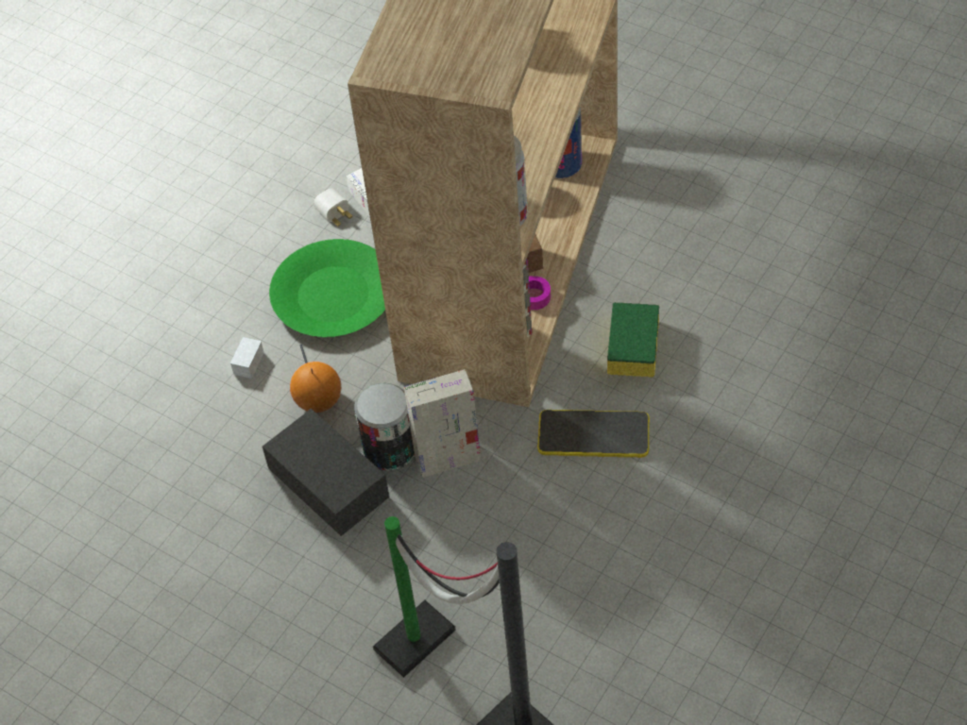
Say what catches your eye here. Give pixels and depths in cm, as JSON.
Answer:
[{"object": "block", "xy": [246, 358], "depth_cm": 250.0}, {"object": "box", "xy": [326, 472], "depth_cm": 234.0}]

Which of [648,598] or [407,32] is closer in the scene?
[407,32]

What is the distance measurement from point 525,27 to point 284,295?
68.7 centimetres

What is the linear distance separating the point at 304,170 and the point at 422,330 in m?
0.49

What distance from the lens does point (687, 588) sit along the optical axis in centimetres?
226.6

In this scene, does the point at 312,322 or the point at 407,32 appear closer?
the point at 407,32

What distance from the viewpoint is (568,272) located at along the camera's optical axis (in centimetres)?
257.8

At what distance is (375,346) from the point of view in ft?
8.31

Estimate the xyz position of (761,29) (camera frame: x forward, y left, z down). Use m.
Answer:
(2.877, -0.455, -0.545)

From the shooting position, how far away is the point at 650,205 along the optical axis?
2.66 m

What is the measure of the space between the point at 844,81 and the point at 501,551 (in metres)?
1.31

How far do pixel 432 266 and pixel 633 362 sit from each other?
0.35 metres

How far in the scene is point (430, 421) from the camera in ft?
7.53

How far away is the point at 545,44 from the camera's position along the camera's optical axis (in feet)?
8.06

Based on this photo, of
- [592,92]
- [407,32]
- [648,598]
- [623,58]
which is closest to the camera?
[407,32]

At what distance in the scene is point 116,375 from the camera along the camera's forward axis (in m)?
2.53

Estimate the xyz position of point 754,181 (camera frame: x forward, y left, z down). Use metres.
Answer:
(2.679, -0.412, -0.275)

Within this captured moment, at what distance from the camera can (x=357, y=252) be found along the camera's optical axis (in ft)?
8.60
